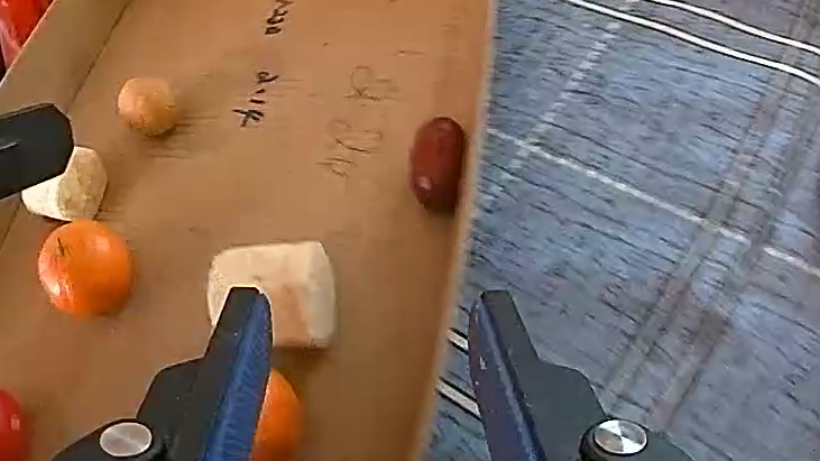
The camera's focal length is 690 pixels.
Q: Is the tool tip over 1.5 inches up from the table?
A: yep
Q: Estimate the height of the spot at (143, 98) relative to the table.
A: The spot at (143, 98) is 1.3 inches above the table.
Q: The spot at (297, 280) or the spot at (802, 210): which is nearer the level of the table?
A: The one that's lower is the spot at (802, 210).
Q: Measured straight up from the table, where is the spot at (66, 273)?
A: Measured up from the table, the spot at (66, 273) is at 1.5 inches.
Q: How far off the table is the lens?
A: The lens's height over the table is 7.6 inches.
